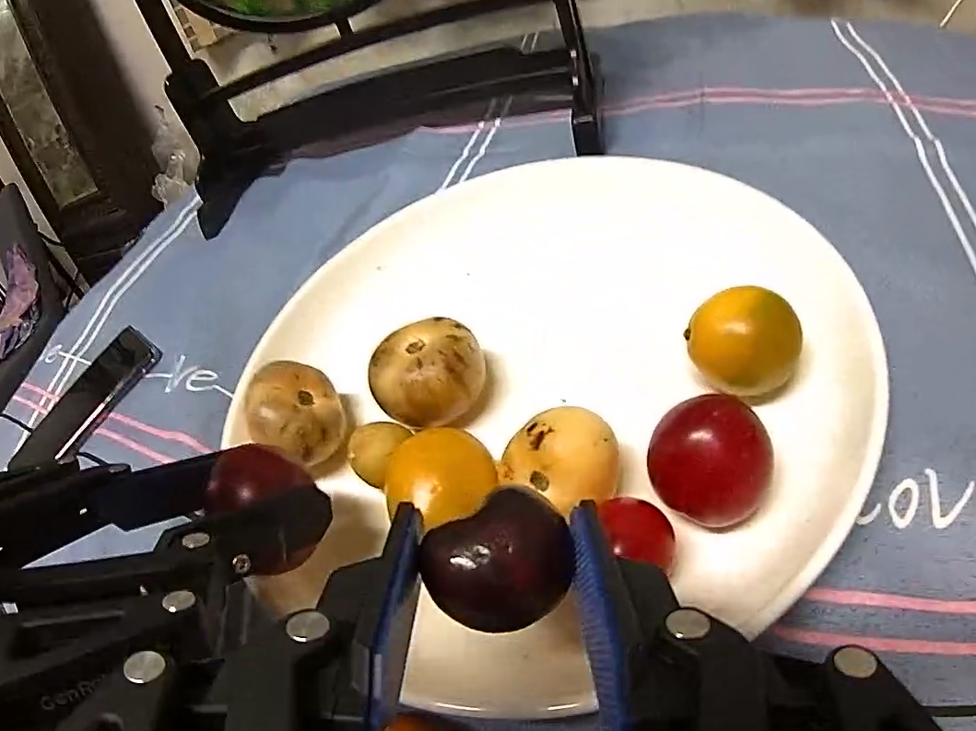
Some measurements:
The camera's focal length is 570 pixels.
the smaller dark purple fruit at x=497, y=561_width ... 1.2 in
